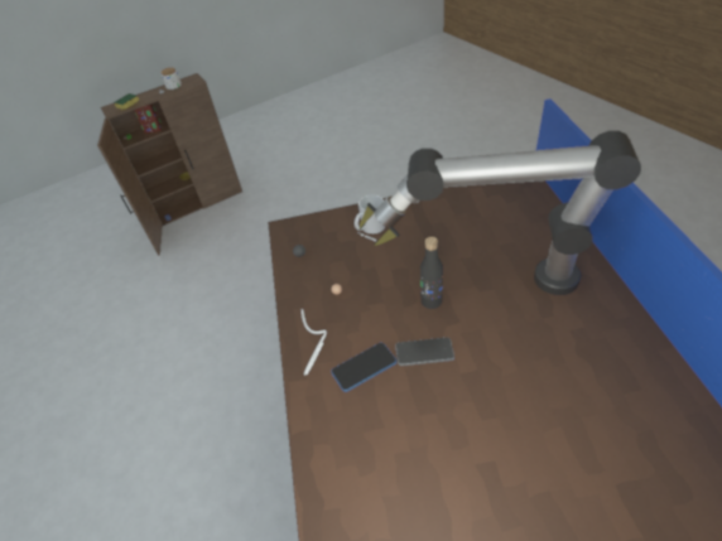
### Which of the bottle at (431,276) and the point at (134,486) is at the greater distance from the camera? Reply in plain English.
Looks like the point at (134,486).

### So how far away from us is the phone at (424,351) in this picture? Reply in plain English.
It's roughly 1.29 m from the lens.

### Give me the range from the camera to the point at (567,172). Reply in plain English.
1.13 m from the camera.

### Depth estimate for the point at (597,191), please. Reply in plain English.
I'd estimate 1.15 m.

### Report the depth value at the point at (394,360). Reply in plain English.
That's 1.28 m.

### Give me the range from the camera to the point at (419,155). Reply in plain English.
1.24 m from the camera.

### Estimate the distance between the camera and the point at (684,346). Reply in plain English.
Roughly 1.21 m.

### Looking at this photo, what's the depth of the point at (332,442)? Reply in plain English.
About 1.16 m.

